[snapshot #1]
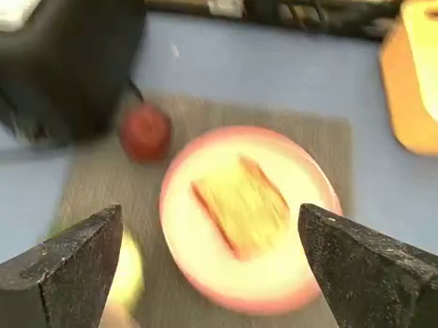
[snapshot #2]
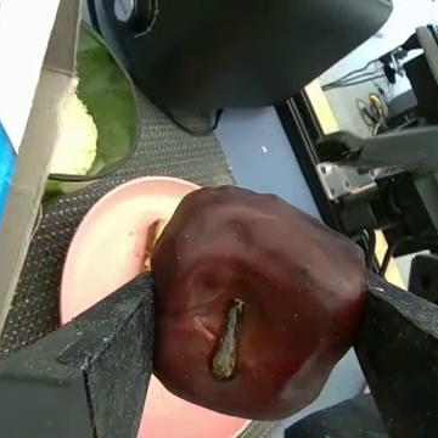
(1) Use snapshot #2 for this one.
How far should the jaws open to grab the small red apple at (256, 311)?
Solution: roughly 5.0 cm
